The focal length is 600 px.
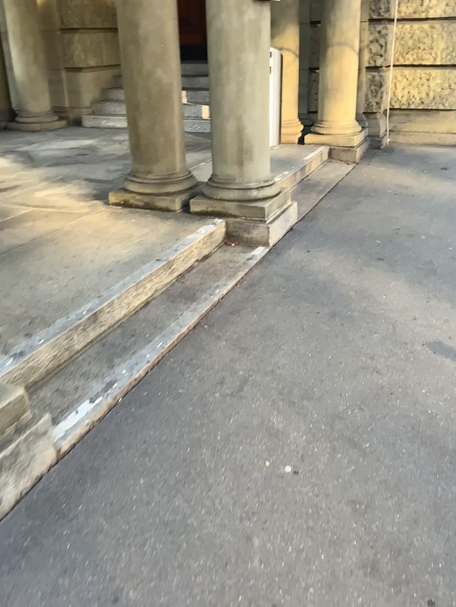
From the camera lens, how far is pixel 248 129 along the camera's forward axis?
4035mm

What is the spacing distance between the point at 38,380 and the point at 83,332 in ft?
1.90

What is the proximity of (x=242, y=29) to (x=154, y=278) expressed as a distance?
5.70ft

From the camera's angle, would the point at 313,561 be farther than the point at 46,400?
No

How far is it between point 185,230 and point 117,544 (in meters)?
2.40

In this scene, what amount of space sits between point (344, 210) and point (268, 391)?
2590 millimetres

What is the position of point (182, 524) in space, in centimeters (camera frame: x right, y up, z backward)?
(-14, -69, -191)

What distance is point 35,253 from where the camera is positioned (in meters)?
3.50

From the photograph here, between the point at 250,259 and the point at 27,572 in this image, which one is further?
the point at 250,259

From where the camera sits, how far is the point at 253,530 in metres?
1.89

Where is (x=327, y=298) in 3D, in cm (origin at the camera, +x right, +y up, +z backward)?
(55, 3, -336)

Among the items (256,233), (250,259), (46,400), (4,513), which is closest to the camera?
(4,513)

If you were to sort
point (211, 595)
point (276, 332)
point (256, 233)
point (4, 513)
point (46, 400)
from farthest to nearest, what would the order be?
point (256, 233) > point (276, 332) > point (46, 400) > point (4, 513) > point (211, 595)

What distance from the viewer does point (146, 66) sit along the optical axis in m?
4.10

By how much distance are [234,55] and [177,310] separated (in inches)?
71.2

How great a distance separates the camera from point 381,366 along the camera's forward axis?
273 cm

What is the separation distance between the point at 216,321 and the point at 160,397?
2.31ft

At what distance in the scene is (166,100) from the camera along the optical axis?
4.21 meters

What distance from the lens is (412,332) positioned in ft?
9.86

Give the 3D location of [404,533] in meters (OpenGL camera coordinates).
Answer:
(0.54, -0.70, -1.86)

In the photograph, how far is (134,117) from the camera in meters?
4.31

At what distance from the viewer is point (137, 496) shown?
2021 millimetres
